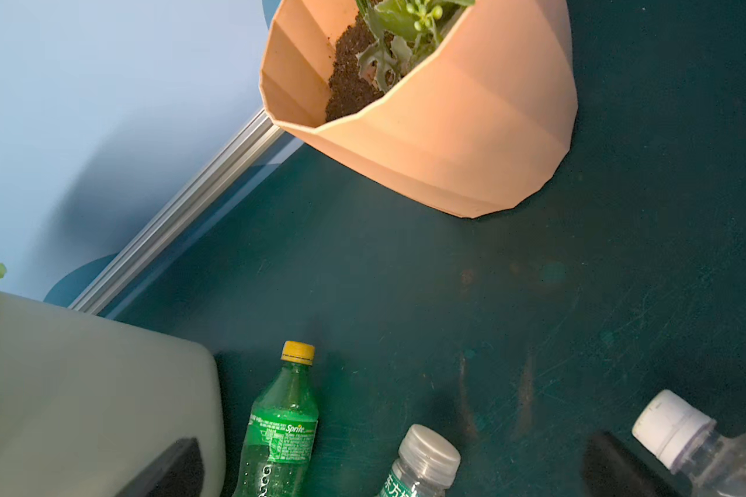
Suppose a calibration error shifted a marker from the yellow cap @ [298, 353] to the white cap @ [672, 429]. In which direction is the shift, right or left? right
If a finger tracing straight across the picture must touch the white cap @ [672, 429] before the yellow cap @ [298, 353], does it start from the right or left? right
